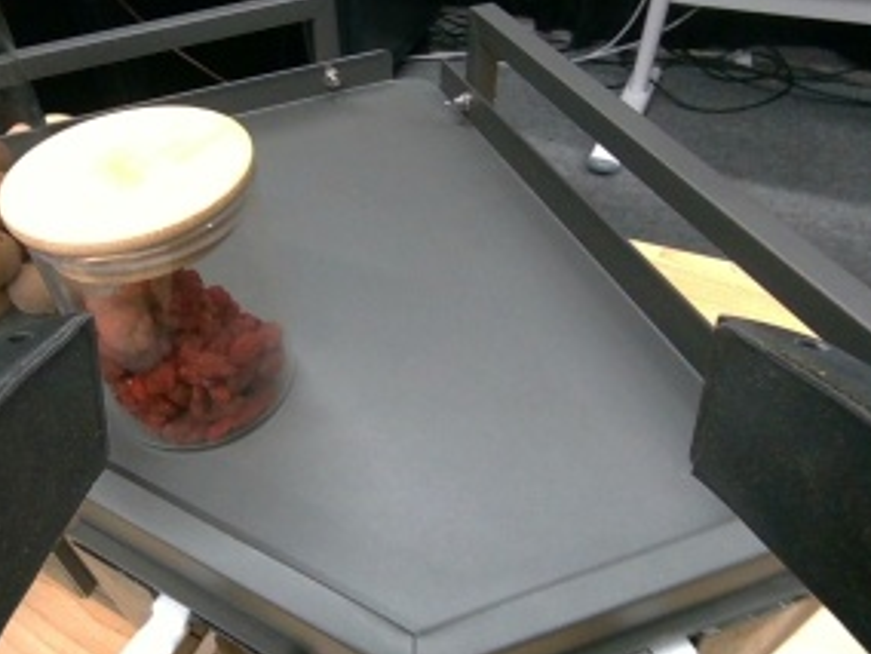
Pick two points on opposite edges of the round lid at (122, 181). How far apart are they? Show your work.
Actual size ~ 6.4 cm
Opposite edges: (0, 212), (250, 150)
Size in the image = sqrt((250 - 0)**2 + (212 - 150)**2) = 258 px
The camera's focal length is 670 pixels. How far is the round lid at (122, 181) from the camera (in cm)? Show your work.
Distance from the camera = focal length * actual size / size in the image = 670 * 6.4 / 258 = 16.6 cm
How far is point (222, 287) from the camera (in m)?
0.18
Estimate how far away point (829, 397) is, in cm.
7.1
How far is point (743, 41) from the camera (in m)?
1.82
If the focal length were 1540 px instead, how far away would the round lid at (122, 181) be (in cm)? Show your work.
Distance from the camera = focal length * actual size / size in the image = 1540 * 6.4 / 258 = 38.2 cm
